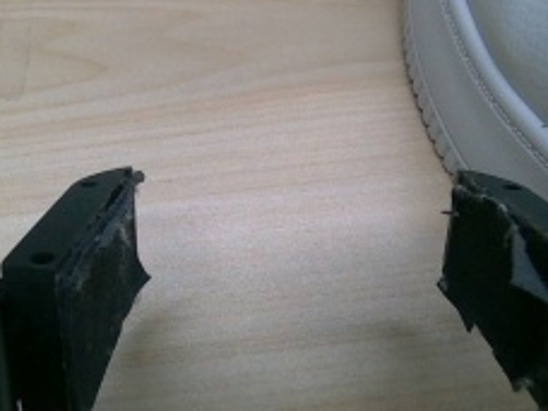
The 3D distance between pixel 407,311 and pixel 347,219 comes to 0.025 meters.
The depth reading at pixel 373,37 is 0.166 meters.
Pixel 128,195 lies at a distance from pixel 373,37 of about 0.111 meters.
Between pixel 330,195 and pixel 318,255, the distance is 0.017 meters.
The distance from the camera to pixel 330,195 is 0.132 meters.
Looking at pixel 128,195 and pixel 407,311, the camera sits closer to pixel 128,195.
